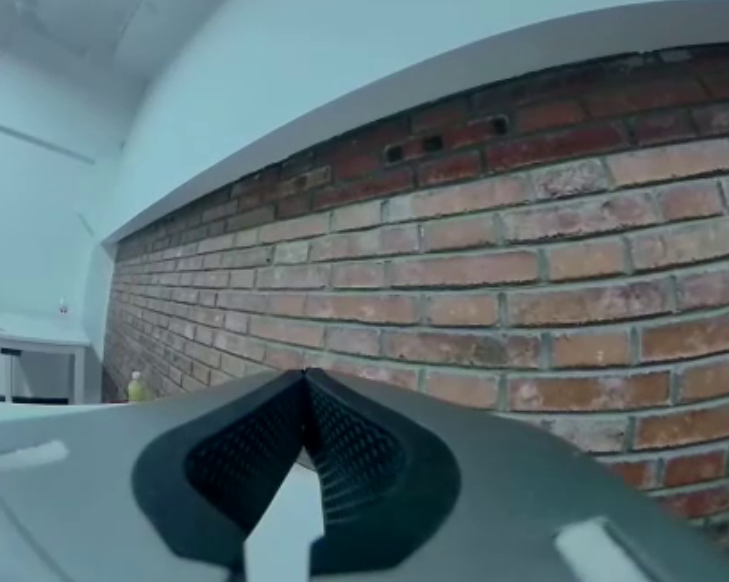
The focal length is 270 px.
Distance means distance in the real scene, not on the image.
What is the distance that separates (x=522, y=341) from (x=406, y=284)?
19.7cm

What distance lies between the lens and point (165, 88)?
110.3cm

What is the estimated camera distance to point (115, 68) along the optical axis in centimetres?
131.2

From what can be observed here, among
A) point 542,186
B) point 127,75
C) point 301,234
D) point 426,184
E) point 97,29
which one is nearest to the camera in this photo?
point 542,186

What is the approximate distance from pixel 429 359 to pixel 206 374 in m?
0.662

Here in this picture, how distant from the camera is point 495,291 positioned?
1.297 feet

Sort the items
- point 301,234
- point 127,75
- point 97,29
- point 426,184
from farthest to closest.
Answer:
point 127,75, point 97,29, point 301,234, point 426,184

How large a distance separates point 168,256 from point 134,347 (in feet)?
1.913

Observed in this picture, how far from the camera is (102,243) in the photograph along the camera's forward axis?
1471 mm

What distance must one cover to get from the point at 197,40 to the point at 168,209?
114.8cm

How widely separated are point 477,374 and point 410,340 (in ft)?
0.380

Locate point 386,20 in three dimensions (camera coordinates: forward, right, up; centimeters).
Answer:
(34.5, 6.6, 47.6)

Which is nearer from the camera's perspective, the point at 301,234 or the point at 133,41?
the point at 301,234

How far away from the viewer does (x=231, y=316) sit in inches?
27.22

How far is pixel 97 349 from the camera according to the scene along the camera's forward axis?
1513mm

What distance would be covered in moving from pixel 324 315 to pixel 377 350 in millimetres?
132

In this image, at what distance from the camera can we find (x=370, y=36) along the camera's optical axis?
361 millimetres

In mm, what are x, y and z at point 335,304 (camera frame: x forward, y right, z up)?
(528, -56, -27)

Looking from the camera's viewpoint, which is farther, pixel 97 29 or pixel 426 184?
pixel 97 29

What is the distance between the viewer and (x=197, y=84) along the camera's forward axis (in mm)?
772

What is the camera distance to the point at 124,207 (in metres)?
1.113

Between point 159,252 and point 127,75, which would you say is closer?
point 159,252

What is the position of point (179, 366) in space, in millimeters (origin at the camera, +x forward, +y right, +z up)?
(819, -638, -296)
